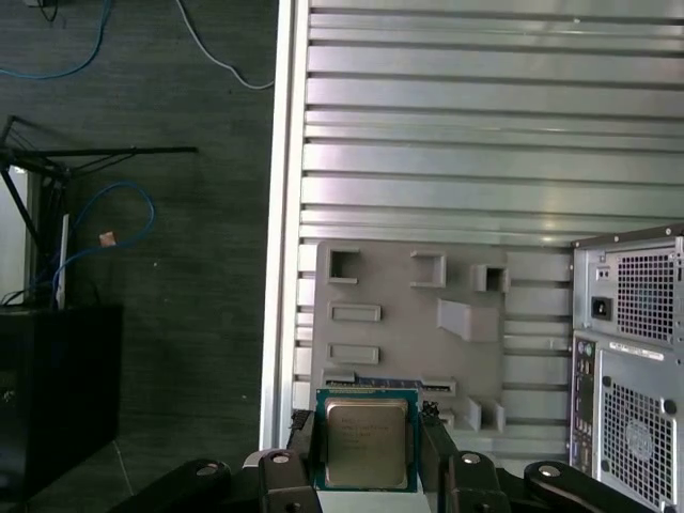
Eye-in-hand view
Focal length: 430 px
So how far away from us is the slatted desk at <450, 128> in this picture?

The scene depth at the slatted desk at <450, 128> is 49.9 cm.

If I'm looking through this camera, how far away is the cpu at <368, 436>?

The scene depth at the cpu at <368, 436> is 15.1 cm.

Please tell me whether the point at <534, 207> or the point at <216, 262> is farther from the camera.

Checking the point at <534, 207> against the point at <216, 262>, the farther from the camera turns out to be the point at <216, 262>.

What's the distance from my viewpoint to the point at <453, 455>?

The point at <453, 455> sits 11.2 cm from the camera.

